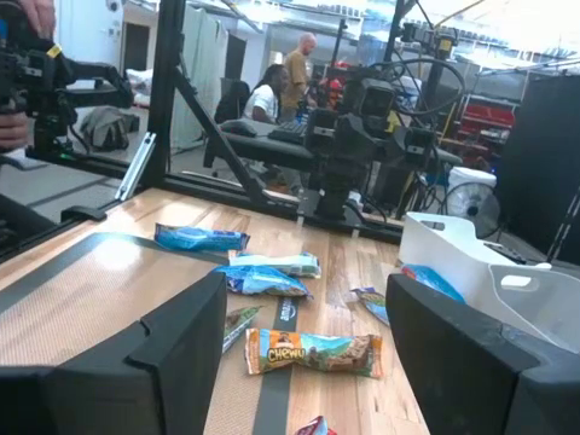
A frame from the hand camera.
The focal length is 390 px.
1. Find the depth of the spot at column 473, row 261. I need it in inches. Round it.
20 in.
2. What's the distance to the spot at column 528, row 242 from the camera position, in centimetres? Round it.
414 cm.
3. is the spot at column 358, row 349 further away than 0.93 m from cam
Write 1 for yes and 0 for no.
0
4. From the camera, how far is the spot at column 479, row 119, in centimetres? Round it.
459 cm.
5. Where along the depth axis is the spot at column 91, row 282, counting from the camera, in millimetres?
422 mm.
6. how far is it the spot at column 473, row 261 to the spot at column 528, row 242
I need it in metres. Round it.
4.26 m.
